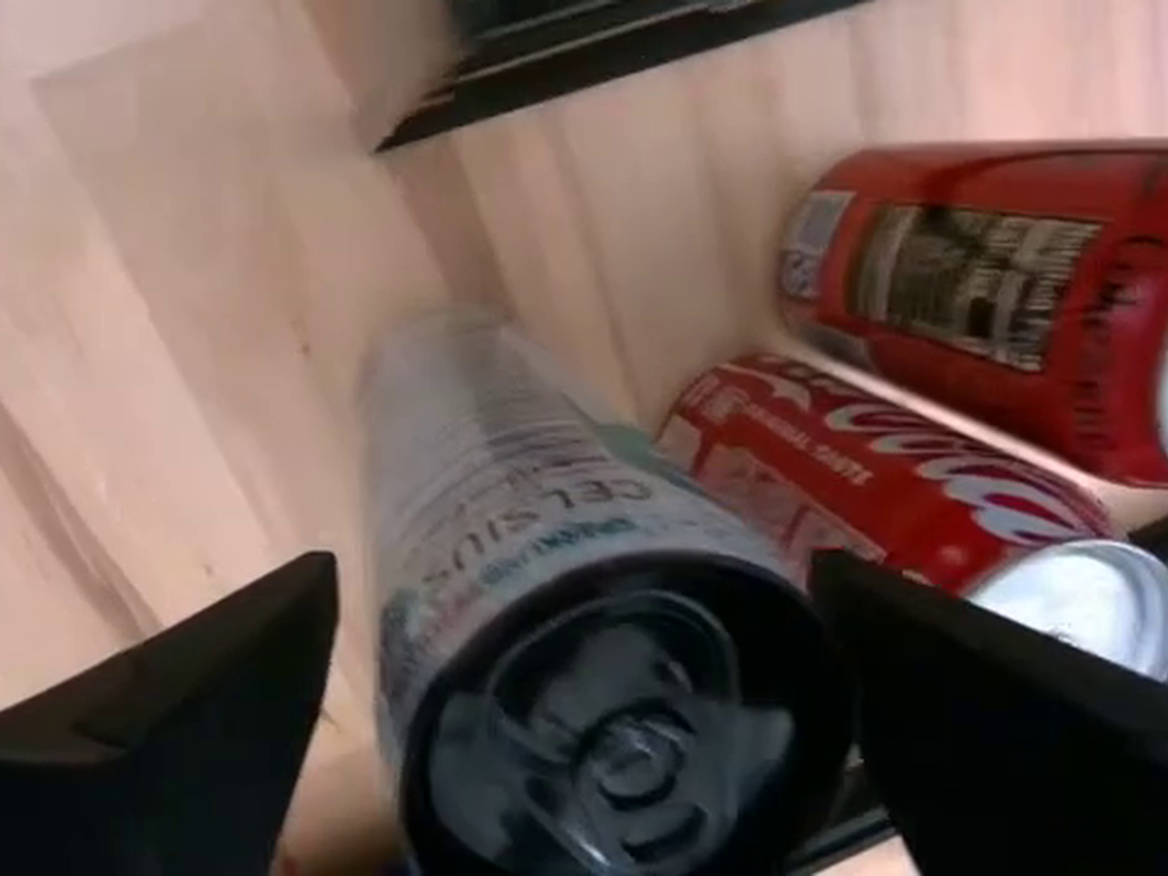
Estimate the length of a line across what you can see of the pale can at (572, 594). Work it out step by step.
True size ≈ 5.2 cm
Edge pixels: (379, 600), (802, 587)
Apparent size = sqrt((802 - 379)^2 + (600 - 587)^2) = 423 px
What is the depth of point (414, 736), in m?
0.085
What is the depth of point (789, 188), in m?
0.233
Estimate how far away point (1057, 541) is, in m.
0.140
